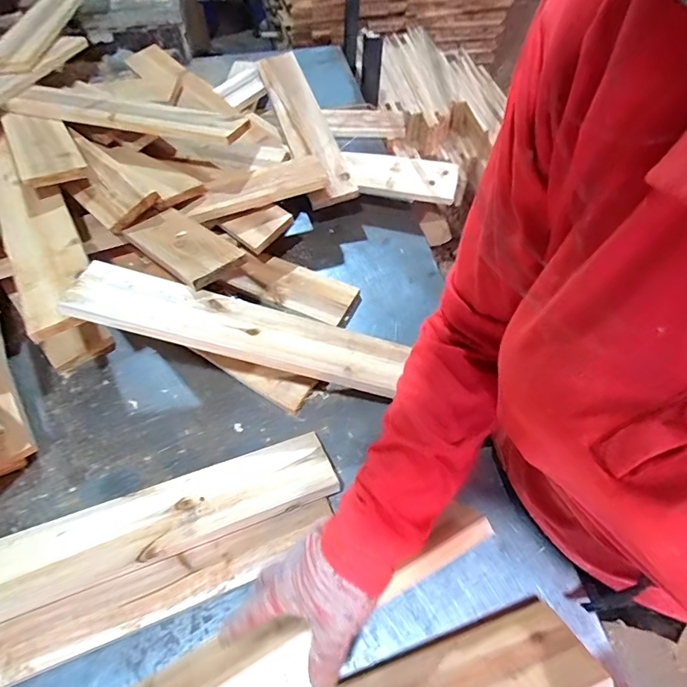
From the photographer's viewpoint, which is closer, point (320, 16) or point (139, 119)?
point (139, 119)

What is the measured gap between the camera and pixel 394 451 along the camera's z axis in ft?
1.133

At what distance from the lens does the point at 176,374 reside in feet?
1.884

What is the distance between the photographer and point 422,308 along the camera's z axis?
0.638 m

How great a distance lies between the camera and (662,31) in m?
0.152

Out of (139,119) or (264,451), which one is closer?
(264,451)

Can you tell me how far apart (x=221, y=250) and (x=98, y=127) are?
35.3 cm

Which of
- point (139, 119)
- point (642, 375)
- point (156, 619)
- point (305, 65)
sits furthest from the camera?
point (305, 65)

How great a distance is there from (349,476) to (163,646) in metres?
0.238

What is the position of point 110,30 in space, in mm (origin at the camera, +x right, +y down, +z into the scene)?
(-556, -747, 1038)

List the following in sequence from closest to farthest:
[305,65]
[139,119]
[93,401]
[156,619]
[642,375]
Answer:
[642,375] < [156,619] < [93,401] < [139,119] < [305,65]

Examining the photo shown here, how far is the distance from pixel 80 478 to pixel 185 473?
11.9cm

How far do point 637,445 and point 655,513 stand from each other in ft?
0.101

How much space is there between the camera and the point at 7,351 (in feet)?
1.945

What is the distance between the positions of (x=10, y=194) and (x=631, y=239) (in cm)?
74.0

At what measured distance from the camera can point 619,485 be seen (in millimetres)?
195

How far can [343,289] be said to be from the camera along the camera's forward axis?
649 mm

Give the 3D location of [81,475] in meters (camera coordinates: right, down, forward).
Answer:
(-0.300, 0.150, 0.497)

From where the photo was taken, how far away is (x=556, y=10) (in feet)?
0.617

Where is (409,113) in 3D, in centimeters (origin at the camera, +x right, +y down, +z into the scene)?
(17.3, -60.2, 113.7)

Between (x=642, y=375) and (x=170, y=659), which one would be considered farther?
(x=170, y=659)

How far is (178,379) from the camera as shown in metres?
0.570

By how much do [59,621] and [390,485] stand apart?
32.6cm
